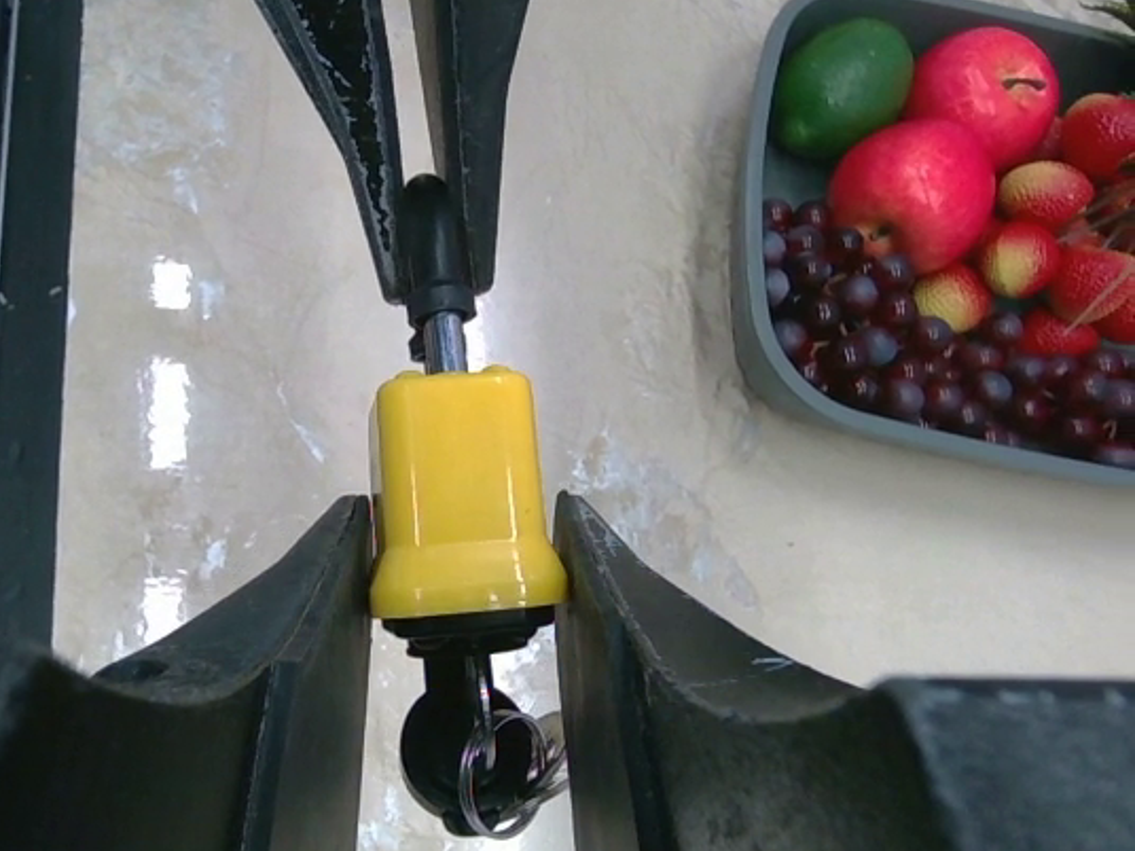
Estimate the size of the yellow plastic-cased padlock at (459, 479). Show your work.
Real size ≈ 3.4 cm
Opposite edges: (452, 374), (470, 612)
Apparent size = sqrt((470 - 452)^2 + (612 - 374)^2) = 239 px
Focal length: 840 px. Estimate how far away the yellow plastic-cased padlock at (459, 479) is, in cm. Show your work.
Distance = focal length * real size / apparent size = 840 * 3.4 / 239 = 11.9 cm
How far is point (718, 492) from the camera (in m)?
0.430
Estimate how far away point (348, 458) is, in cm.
41.1
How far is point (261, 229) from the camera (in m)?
0.435
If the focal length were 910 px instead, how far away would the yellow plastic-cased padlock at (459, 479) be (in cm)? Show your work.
Distance = focal length * real size / apparent size = 910 * 3.4 / 239 = 12.9 cm
